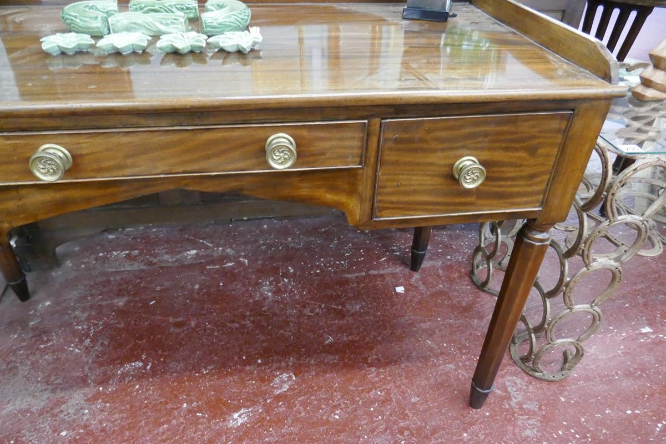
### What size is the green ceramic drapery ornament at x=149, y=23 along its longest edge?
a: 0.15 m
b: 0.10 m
a: 0.15 m

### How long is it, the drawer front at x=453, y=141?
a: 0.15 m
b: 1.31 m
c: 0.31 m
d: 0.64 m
c: 0.31 m

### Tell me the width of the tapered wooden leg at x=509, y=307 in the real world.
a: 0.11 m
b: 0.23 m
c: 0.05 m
c: 0.05 m

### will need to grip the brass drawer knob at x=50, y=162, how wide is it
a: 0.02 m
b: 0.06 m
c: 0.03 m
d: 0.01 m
b: 0.06 m

